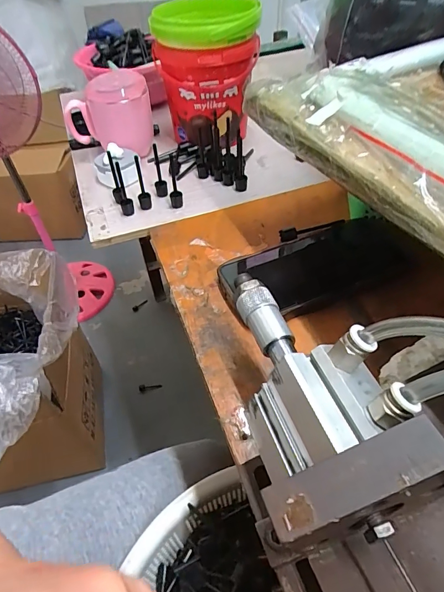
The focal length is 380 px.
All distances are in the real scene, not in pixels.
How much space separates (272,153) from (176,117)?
0.456 ft

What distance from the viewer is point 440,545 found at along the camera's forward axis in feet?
0.587

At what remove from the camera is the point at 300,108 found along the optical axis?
282 millimetres

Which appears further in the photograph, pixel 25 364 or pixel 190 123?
pixel 25 364

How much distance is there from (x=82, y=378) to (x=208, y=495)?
589mm

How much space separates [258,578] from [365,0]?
1.740 feet

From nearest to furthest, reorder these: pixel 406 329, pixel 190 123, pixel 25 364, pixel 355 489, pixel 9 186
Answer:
pixel 355 489
pixel 406 329
pixel 190 123
pixel 25 364
pixel 9 186

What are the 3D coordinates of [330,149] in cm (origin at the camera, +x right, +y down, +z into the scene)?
(7.0, -9.5, 25.1)

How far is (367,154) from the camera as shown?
235 mm

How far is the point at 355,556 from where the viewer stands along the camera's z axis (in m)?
0.186

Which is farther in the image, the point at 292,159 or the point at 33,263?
the point at 33,263

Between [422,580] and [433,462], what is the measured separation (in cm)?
7.9

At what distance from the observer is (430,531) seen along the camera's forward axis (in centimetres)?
18.2

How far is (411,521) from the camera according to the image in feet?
0.612

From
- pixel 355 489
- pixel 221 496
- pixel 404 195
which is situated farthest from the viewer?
pixel 221 496

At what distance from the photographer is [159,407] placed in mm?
1049

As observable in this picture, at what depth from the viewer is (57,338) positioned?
0.648 m

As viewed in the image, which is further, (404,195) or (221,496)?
(221,496)

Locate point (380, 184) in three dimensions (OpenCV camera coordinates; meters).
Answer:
(0.089, -0.063, 0.219)

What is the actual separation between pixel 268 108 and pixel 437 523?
11.45 inches

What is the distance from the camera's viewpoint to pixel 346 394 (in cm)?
17.5

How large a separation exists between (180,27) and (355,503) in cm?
48.6

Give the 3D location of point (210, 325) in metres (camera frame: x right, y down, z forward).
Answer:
(-0.010, 0.026, 0.324)
